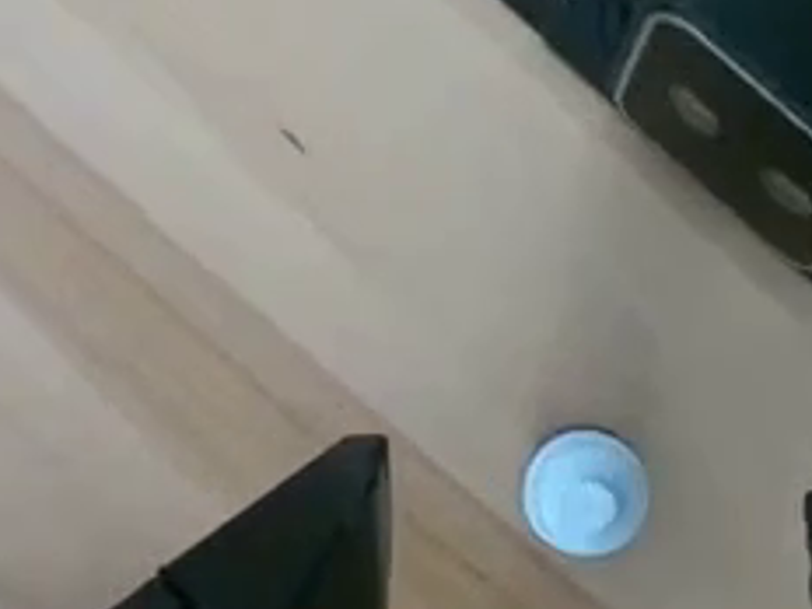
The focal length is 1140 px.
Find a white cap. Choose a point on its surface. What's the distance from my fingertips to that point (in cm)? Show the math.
Where the fingertips would meet: pixel (615, 492), depth ≈ 11.0 cm
White cap: pixel (579, 495), depth ≈ 19.0 cm
Forward = object depth - fingertip depth = 19.0 - 11.0 = 8.0 cm
Right of the fingertips ≈ 0.1 cm
Down from the fingertips ≈ 1.5 cm
Straight-line distance = √(forward² + right² + down²) = √(8.0² + 0.1² + 1.5²) = 8.1 cm
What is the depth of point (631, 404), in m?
0.193
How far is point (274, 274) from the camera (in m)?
0.196
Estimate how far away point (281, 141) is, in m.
0.198
